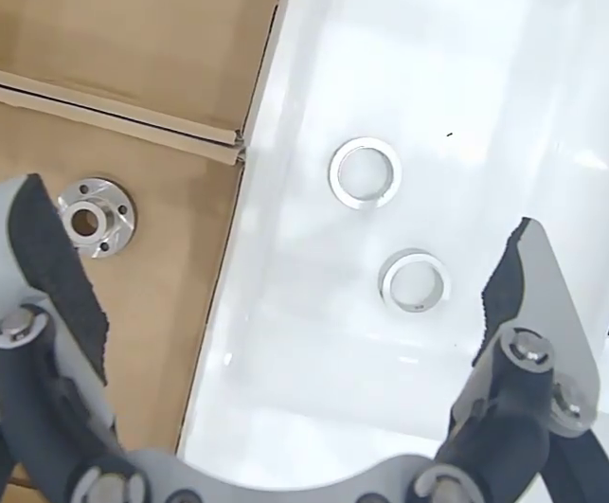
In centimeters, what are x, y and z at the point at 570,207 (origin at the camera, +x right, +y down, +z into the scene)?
(19.3, -3.2, 33.4)

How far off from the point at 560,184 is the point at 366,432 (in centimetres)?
23.4

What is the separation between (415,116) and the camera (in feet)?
1.014

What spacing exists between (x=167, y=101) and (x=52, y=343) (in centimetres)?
25.2

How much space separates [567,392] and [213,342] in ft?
0.896

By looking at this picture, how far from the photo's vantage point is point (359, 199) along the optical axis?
1.039 feet

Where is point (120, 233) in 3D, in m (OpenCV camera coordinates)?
(-0.127, -0.012, 0.306)

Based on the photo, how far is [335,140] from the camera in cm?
30.9

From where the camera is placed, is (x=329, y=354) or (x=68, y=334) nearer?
(x=68, y=334)

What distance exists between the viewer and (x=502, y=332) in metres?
0.086

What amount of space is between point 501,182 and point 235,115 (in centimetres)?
19.4

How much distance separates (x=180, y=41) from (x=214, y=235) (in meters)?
0.134

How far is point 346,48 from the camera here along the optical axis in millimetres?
294

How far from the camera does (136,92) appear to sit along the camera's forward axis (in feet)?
0.955

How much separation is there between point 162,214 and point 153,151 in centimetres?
4.4

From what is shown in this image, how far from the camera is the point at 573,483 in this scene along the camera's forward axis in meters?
0.079

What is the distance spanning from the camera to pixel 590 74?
1.022 ft

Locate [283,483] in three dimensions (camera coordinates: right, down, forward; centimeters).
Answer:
(-1.7, 18.1, 37.2)

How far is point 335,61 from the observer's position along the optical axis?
0.295 metres

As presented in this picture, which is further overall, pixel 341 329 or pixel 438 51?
pixel 341 329

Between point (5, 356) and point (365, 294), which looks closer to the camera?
point (5, 356)
